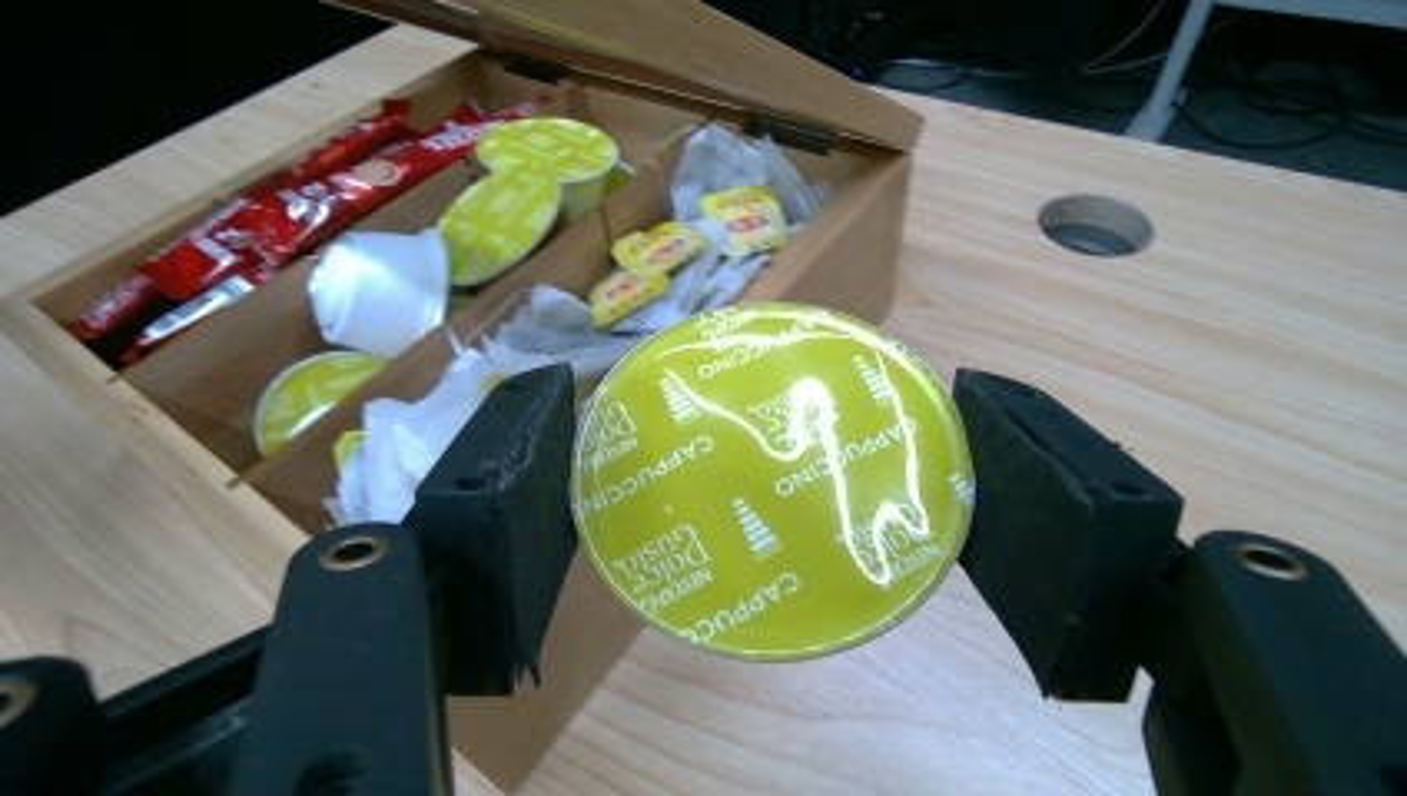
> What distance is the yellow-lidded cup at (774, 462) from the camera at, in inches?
3.3 in
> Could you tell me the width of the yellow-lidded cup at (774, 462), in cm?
4.6 cm
